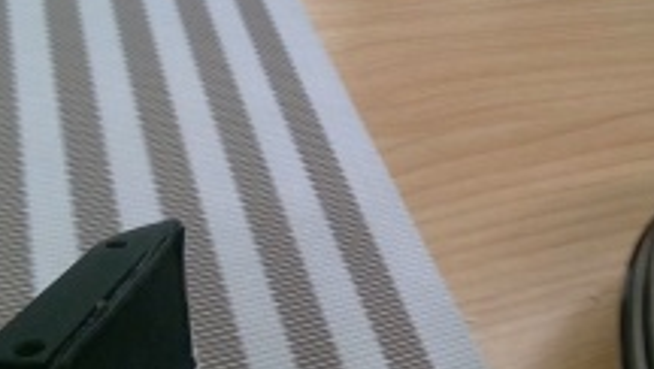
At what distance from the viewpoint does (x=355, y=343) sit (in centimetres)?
16.8

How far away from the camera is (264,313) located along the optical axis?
0.17m

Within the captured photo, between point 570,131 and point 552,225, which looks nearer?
point 552,225

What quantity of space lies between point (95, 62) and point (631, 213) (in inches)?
7.39

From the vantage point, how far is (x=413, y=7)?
282mm

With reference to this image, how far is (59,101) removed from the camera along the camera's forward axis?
8.29 inches

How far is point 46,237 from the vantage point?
177 mm

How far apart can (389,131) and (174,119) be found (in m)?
0.07

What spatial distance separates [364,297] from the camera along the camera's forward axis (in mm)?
178

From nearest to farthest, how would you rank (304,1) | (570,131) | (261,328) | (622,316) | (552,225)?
(622,316) < (261,328) < (552,225) < (570,131) < (304,1)

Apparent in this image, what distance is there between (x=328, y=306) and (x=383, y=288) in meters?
0.02

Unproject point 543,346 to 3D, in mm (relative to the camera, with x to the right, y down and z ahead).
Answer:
(61, 45, 177)

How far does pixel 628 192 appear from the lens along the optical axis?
0.737 feet

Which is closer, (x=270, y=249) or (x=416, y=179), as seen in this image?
(x=270, y=249)

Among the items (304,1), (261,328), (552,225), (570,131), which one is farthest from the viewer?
(304,1)

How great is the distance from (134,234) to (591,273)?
152 mm

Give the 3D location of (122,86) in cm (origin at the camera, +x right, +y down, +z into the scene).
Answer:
(-6.5, -3.1, 21.9)

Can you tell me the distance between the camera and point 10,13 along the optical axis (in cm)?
23.5

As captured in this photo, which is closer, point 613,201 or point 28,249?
point 28,249

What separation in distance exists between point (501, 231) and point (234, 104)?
0.316 feet

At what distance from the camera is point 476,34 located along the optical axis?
27.7 centimetres

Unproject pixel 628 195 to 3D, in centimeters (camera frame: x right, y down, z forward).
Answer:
(10.7, 0.4, 22.4)

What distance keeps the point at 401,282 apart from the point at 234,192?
0.06 meters
